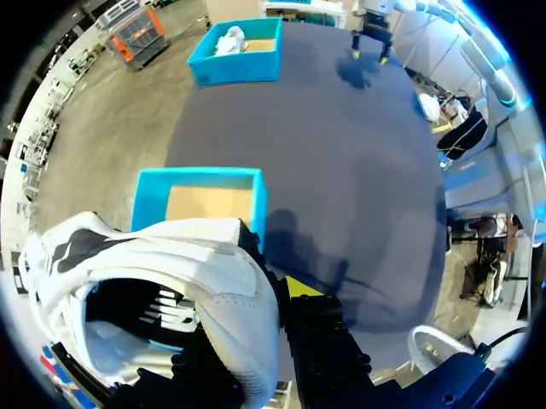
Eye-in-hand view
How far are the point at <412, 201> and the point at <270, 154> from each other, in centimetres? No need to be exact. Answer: 46 centimetres
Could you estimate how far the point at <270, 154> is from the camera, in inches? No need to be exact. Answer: 19 inches
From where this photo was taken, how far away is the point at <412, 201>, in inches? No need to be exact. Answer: 17 inches
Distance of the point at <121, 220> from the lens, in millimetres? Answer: 1287 millimetres
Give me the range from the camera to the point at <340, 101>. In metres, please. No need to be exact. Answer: 0.50 metres
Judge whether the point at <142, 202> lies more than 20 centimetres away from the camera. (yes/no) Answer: Yes
